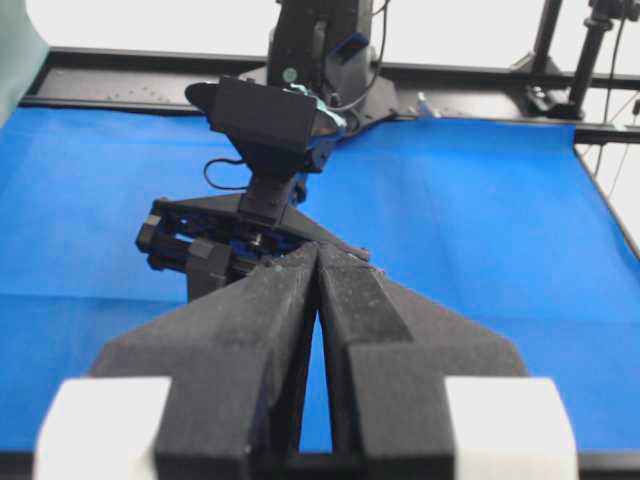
Tell me the distance from the viewpoint to the black frame rail at [479, 76]. Report lengths in inches. Leave out the unit. -> 33.2
What's the distance to pixel [265, 233] from the camera position? Report lengths in inches. Leave out the unit. -> 14.2
Camera distance of pixel [508, 425]? Report lengths in inches. Leave out the unit. -> 2.0
From the camera, how far is pixel [521, 211]? Report lengths in inches. Leave out the unit. -> 24.6
Along the viewing direction, how far away is pixel [508, 65]? Report lengths in inches. Leave out the unit. -> 34.0
At what distance from the camera does pixel [554, 163] appear? Report lengths in inches. Leave out the unit. -> 27.6
Can you tell how far pixel [309, 24] is from the camera? Report lengths in inches. Leave out the unit. -> 23.7
